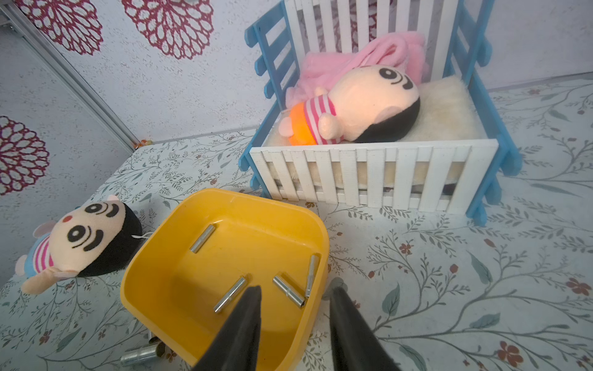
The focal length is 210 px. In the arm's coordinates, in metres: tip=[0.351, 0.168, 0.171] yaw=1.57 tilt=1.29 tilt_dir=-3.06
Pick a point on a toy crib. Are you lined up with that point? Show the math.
Toy crib: pixel (485, 156)
Where the gripper would land if lowered vertically: (340, 361)
Gap right in the picture ≈ 0.169 m
Gap up in the picture ≈ 0.126 m
Picture right, in the arm's axes = (cos(yaw), sin(yaw)) = (cos(1.57), sin(1.57)) = (0.001, 1.000)
Picture up, in the arm's axes = (-sin(yaw), cos(yaw)) = (-1.000, 0.001)
Move = gap right × picture right + gap up × picture up = 0.169 × (0.001, 1.000) + 0.126 × (-1.000, 0.001) = (-0.126, 0.169) m
New position = tip + move = (0.351, 0.168) + (-0.126, 0.169) = (0.225, 0.337) m
Distance to move = √((-0.126)² + 0.169²) = 0.211 m
Lined up (within 0.02 m)? 0.211 ≥ 0.02, so no
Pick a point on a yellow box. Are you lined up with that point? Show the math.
Yellow box: pixel (266, 237)
Where the gripper would land if lowered vertically: (340, 361)
Gap right in the picture ≈ -0.088 m
Gap up in the picture ≈ 0.138 m
Picture right, in the arm's axes = (cos(yaw), sin(yaw)) = (cos(1.57), sin(1.57)) = (0.001, 1.000)
Picture up, in the arm's axes = (-sin(yaw), cos(yaw)) = (-1.000, 0.001)
Move = gap right × picture right + gap up × picture up = -0.088 × (0.001, 1.000) + 0.138 × (-1.000, 0.001) = (-0.138, -0.088) m
New position = tip + move = (0.351, 0.168) + (-0.138, -0.088) = (0.213, 0.080) m
Distance to move = √((-0.138)² + (-0.088)²) = 0.164 m
Lined up (within 0.02 m)? 0.164 ≥ 0.02, so no
